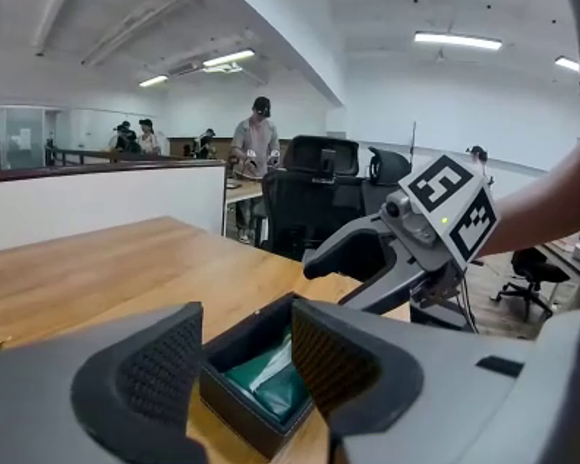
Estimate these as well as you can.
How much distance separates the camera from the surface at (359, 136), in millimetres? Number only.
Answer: 3876
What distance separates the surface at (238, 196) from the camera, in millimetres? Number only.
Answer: 1651
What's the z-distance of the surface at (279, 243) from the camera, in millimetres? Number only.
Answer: 1173
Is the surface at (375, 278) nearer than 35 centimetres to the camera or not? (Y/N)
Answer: Y
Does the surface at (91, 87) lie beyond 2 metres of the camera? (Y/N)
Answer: Y
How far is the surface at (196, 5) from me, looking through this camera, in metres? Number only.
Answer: 2.021
